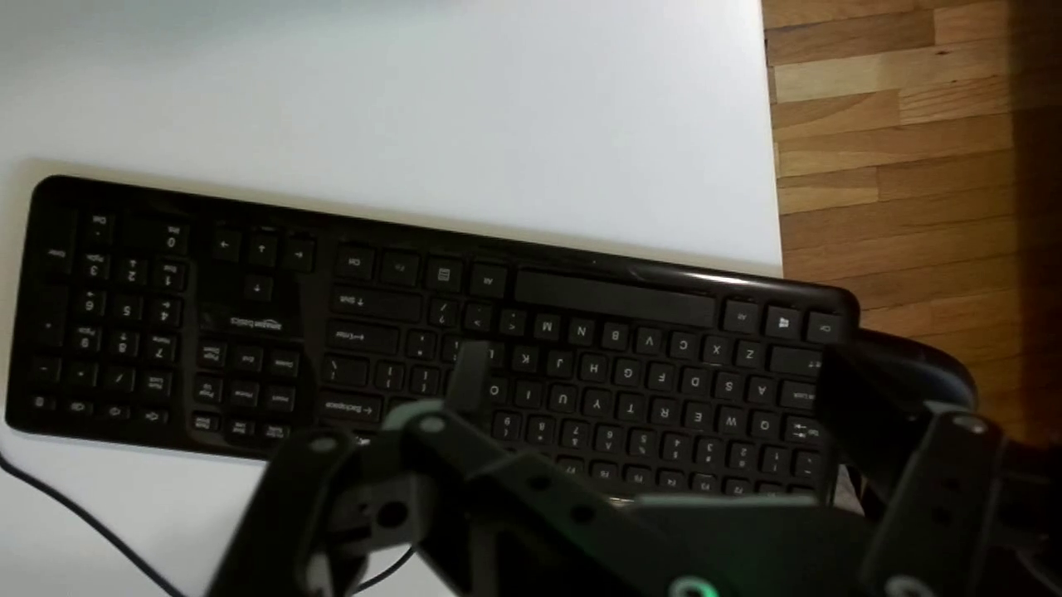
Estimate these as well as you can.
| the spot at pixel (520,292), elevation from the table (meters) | 0.019 |
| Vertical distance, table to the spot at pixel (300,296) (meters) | 0.017 |
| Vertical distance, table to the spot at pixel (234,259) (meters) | 0.018 |
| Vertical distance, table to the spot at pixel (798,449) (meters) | 0.023 |
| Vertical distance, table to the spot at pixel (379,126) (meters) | 0.000 |
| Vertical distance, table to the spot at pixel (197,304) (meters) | 0.018 |
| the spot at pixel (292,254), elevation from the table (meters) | 0.018 |
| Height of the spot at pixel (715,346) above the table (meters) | 0.019 |
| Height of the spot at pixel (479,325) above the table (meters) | 0.019 |
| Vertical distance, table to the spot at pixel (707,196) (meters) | 0.000 |
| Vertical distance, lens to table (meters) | 0.344 |
